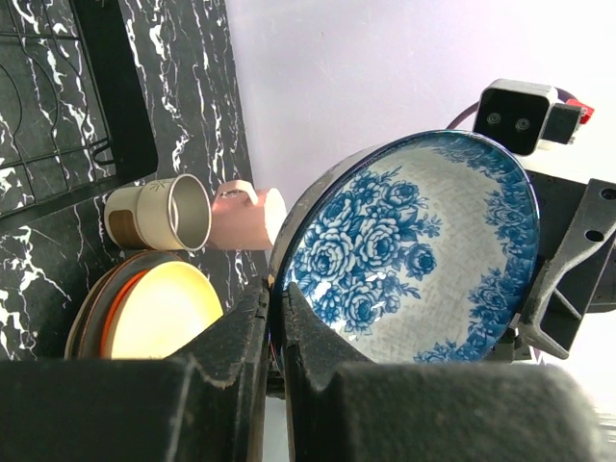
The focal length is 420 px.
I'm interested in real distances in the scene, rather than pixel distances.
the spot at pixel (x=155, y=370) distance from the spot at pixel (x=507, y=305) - 19.4 cm.
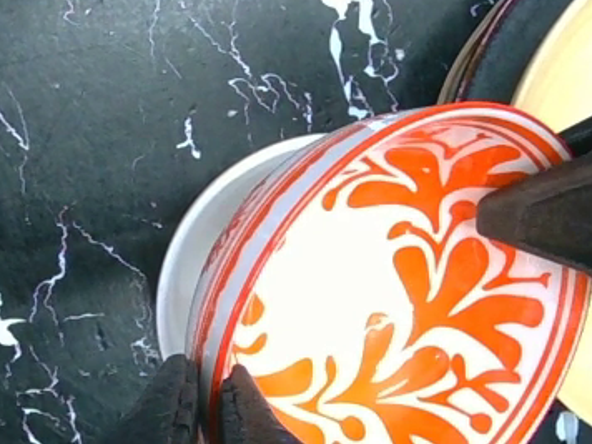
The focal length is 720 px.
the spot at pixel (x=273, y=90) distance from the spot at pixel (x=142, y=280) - 9.2 cm.
